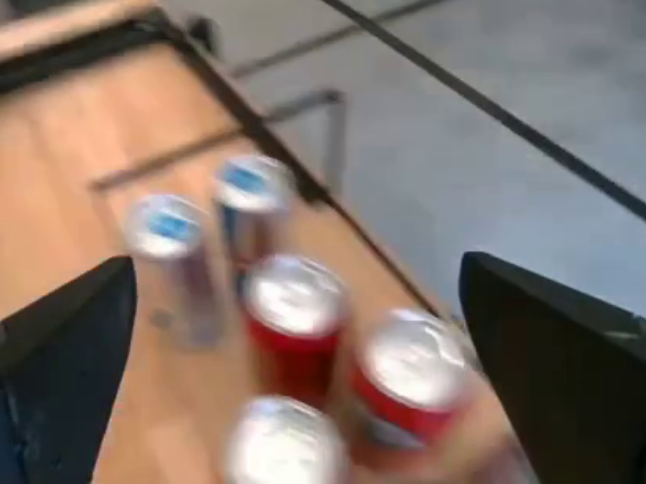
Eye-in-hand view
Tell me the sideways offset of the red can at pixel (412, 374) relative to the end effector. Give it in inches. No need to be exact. Right 3 inches
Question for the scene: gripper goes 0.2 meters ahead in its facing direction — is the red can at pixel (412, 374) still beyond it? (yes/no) No
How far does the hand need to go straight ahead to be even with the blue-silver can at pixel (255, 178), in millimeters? Around 234 millimeters
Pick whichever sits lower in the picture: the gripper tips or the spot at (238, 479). The spot at (238, 479)
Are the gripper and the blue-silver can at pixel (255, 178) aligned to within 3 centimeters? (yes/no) No
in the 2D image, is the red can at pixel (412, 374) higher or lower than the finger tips Lower
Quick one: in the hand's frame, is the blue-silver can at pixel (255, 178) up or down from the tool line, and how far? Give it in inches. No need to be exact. Down 2 inches
